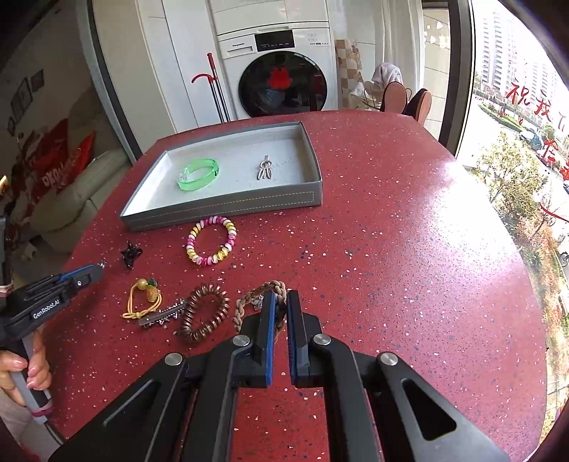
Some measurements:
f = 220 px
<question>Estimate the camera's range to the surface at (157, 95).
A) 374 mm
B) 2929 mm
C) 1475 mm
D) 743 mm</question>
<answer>D)</answer>
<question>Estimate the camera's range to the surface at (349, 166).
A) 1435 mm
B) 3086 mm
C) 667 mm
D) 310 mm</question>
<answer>D)</answer>
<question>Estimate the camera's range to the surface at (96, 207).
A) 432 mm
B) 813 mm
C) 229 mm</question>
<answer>B)</answer>
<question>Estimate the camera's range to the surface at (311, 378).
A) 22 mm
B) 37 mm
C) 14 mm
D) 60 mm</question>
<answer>D)</answer>
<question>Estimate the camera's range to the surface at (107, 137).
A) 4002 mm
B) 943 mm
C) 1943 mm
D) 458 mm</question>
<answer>B)</answer>
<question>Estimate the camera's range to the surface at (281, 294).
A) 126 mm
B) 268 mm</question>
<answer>A)</answer>
